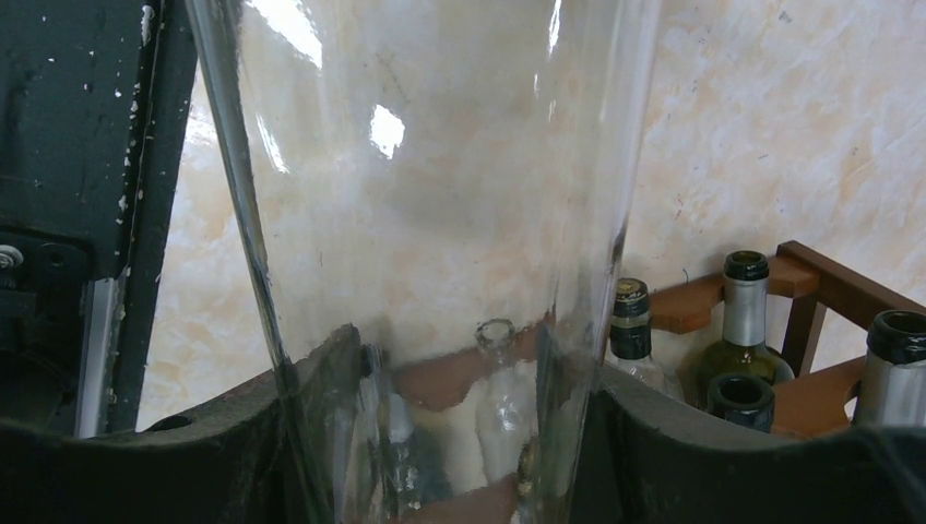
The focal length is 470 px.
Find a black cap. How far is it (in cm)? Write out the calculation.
Location: (898, 326)
Edge pixels: (896, 310), (896, 364)
Size in the image = 364 - 310 = 54 px
Actual size: about 2.9 cm
Distance = focal length * actual size / size in the image = 470 * 2.9 / 54 = 25.2 cm
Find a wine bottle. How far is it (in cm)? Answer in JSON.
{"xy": [740, 395], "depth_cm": 24.1}
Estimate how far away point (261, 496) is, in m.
0.070
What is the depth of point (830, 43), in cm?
30.9
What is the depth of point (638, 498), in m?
0.067
